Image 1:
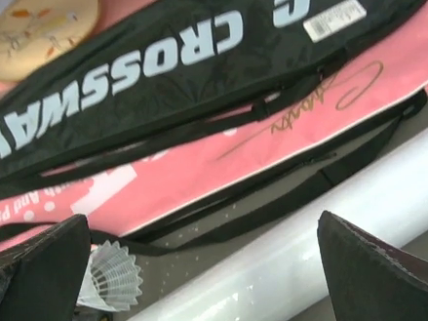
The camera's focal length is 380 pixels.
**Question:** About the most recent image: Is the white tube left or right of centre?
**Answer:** right

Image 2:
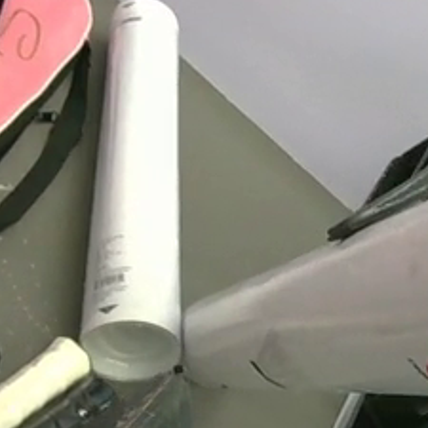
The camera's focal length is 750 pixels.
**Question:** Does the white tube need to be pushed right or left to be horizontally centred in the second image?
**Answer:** right

